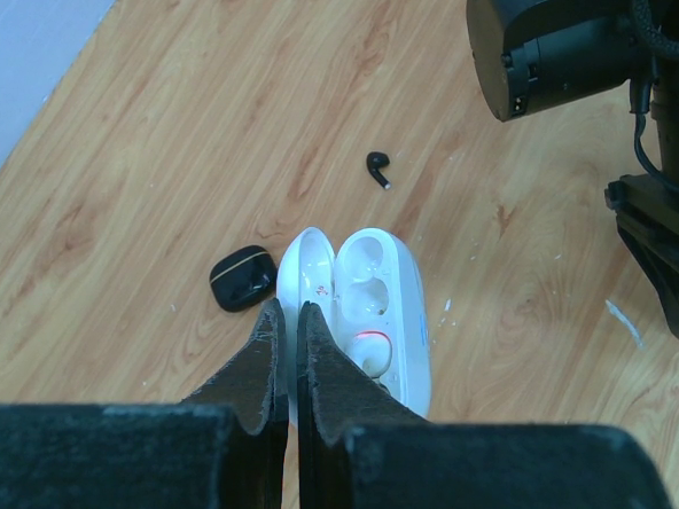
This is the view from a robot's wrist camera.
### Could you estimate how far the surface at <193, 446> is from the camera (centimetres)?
3 centimetres

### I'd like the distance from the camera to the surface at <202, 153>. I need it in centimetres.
45 centimetres

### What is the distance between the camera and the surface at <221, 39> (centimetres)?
50 centimetres

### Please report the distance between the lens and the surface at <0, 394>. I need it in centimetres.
42 centimetres

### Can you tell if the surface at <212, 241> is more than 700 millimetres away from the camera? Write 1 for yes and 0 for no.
0

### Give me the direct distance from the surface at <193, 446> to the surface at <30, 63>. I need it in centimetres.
61 centimetres

